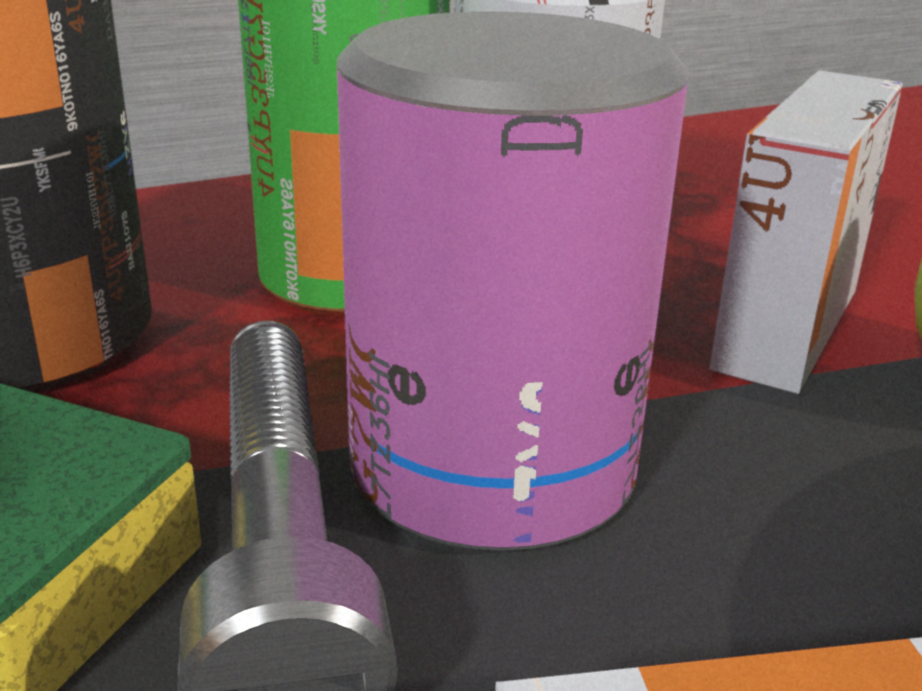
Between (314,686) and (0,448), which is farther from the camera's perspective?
(0,448)

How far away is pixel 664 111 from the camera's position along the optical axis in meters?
0.202

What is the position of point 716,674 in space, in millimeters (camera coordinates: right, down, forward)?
(38, 49, 154)

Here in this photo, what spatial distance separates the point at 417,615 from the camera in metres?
0.223

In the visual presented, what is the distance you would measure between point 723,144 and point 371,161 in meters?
0.359

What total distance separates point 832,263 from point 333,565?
0.184 m

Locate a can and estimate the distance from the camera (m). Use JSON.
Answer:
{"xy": [502, 268], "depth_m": 0.203}

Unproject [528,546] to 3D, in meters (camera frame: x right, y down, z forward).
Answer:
(0.015, 0.046, 0.237)

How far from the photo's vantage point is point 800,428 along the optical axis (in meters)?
0.293

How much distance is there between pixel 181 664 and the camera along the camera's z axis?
0.176 meters

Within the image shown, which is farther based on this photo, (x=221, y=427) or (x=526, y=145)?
(x=221, y=427)

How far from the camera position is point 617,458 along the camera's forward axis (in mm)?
239

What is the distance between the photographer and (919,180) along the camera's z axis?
483 mm

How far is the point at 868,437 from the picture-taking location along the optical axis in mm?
290

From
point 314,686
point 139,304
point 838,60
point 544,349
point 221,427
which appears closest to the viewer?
point 314,686

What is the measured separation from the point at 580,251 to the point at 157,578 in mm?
115

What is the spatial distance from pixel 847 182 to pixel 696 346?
7.4 centimetres

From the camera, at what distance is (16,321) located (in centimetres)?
28.3
